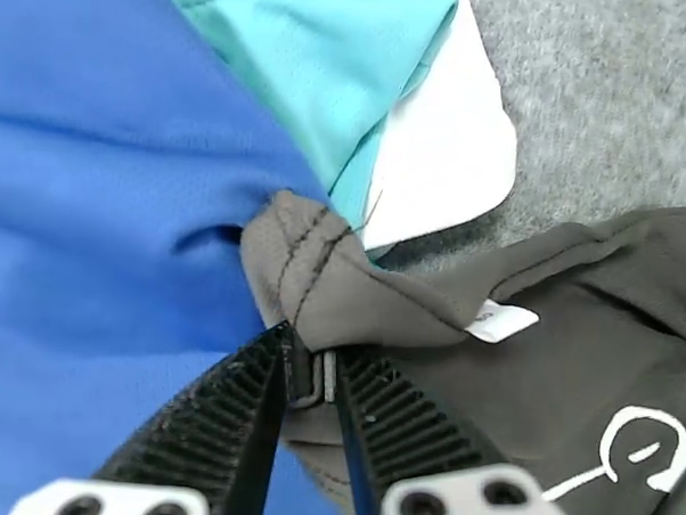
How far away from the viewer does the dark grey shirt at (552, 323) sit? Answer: approximately 15.2 cm
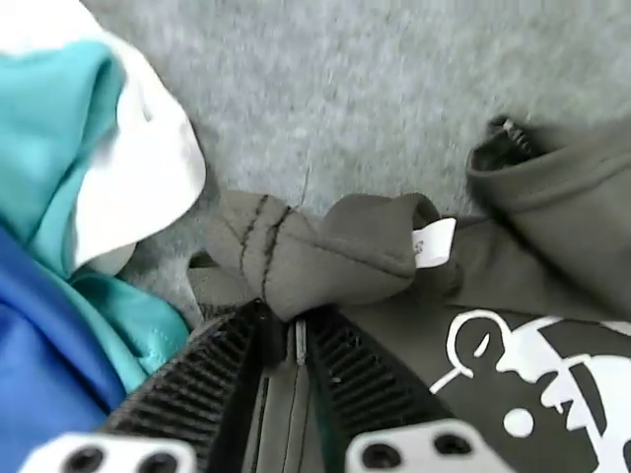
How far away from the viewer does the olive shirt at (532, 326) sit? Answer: approximately 15.9 cm
